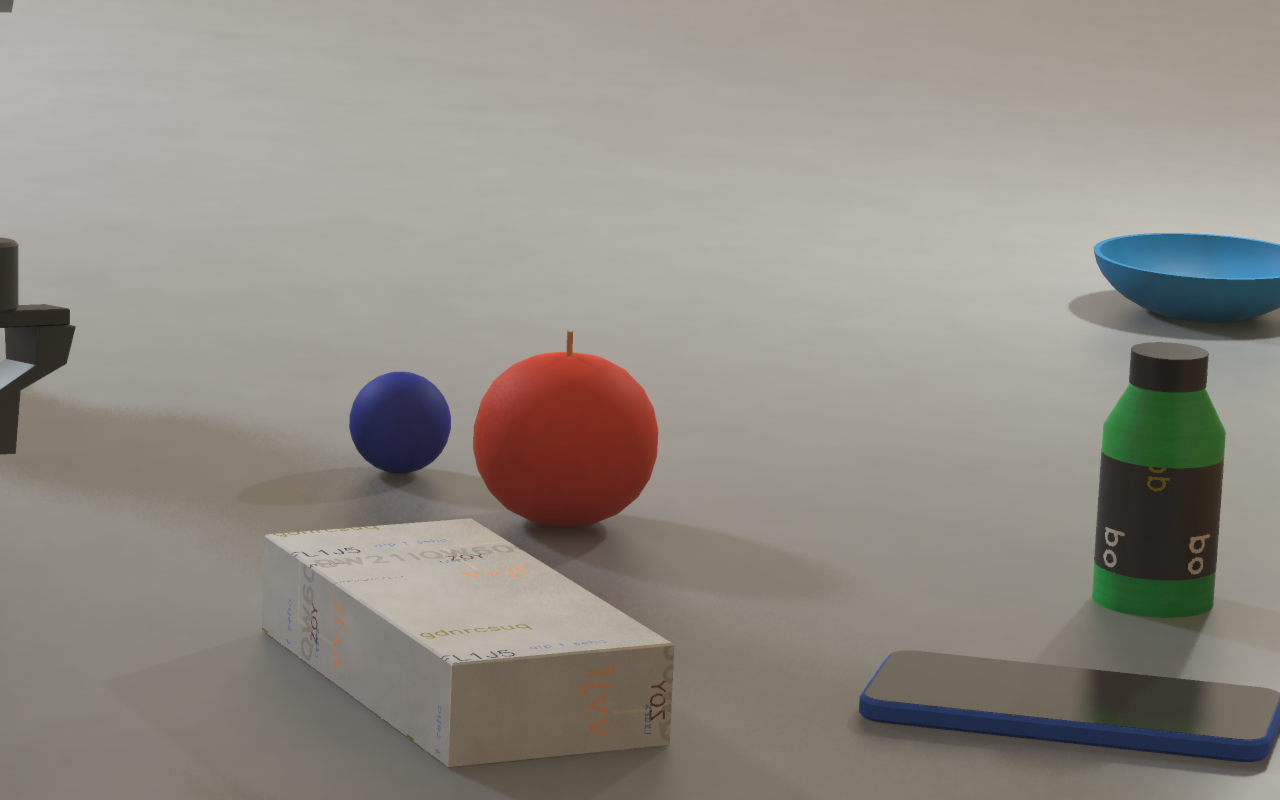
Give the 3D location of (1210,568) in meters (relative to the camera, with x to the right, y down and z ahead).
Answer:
(0.221, 0.065, 1.932)

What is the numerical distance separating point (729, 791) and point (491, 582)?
5.87 inches

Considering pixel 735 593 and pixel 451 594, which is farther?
pixel 735 593

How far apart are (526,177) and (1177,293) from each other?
0.460m

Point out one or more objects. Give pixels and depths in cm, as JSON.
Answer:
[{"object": "ball", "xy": [400, 422], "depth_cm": 206.9}, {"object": "box", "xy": [467, 642], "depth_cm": 171.7}]

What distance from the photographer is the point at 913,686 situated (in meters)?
1.792

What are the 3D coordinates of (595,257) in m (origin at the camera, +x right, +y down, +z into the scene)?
(-0.023, -0.073, 2.543)

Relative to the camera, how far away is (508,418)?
6.530ft

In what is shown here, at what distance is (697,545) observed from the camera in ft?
6.563

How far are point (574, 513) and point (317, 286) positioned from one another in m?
0.478

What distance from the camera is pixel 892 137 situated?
2.913 metres

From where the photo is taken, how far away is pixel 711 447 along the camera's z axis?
2.161 metres

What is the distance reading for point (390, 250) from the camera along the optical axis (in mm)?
2537

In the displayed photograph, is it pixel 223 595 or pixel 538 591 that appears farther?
pixel 223 595

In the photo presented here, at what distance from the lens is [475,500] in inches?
80.90

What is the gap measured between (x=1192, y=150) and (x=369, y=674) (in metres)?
1.252

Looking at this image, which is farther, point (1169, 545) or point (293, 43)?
point (293, 43)

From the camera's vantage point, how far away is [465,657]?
5.575ft
